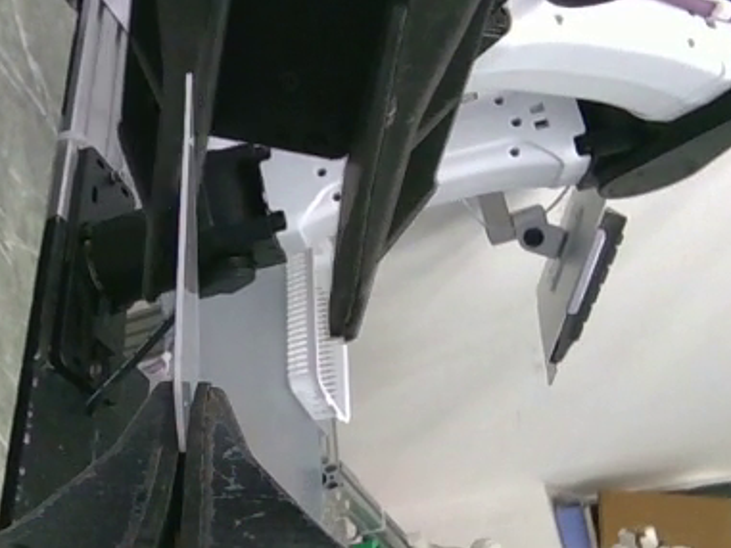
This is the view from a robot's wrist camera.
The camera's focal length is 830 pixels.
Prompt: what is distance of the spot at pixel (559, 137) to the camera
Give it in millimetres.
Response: 513 millimetres

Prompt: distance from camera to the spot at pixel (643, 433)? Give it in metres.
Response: 2.295 metres

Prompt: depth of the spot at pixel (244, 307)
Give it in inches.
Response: 34.4 inches

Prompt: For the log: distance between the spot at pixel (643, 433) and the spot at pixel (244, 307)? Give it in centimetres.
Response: 169.6 centimetres

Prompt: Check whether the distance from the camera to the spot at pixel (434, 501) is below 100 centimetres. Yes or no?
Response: no

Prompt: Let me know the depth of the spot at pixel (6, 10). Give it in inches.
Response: 22.6 inches

